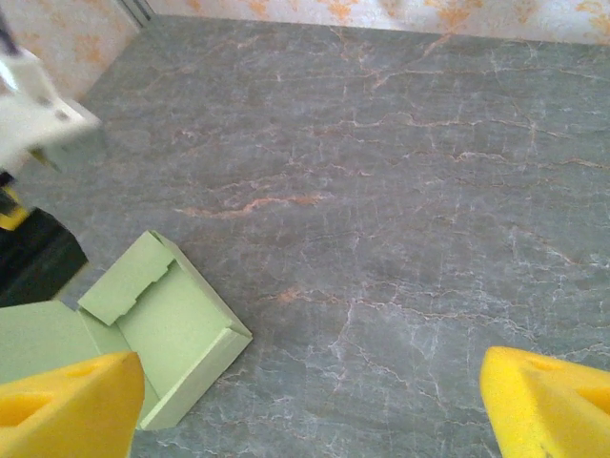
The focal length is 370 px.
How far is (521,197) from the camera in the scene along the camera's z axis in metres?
0.306

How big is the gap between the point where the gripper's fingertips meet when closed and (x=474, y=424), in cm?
21.3

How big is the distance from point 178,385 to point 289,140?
10.68 inches

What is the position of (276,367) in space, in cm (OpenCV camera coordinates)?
(-2.7, 11.8, 31.0)

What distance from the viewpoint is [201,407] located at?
1.037ft

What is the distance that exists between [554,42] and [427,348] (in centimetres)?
32.7

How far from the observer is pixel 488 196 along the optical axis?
0.316 metres

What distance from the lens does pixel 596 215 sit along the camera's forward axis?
281 mm

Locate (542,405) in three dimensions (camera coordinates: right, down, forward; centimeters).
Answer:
(4.5, 3.4, 7.1)

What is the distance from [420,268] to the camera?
0.308 meters

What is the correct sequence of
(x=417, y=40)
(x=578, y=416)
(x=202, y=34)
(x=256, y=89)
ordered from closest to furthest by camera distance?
(x=578, y=416) → (x=417, y=40) → (x=256, y=89) → (x=202, y=34)

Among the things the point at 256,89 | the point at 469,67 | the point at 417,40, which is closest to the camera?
the point at 469,67

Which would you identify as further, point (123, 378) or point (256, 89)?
point (256, 89)

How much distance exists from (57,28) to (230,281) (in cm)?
56.3

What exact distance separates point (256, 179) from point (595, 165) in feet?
1.022

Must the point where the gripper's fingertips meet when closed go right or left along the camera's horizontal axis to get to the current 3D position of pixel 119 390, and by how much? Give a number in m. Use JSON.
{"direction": "left", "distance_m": 0.043}

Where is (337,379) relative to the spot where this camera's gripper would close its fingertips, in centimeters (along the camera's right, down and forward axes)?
(2.2, 8.4, 19.6)

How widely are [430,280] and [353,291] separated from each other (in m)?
0.064

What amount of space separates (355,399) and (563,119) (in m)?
0.297

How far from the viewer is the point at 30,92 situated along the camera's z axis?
0.752ft

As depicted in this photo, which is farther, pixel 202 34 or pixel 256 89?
pixel 202 34

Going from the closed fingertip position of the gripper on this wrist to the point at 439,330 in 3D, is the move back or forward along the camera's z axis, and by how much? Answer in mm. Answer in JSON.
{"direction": "forward", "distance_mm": 188}

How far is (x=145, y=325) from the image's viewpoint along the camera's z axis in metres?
0.372

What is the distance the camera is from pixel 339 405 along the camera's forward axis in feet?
0.922

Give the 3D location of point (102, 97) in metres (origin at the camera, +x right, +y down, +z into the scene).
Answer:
(-0.344, -0.214, 0.616)

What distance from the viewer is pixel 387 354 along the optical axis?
28.6 cm

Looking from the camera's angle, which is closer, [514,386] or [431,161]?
[514,386]
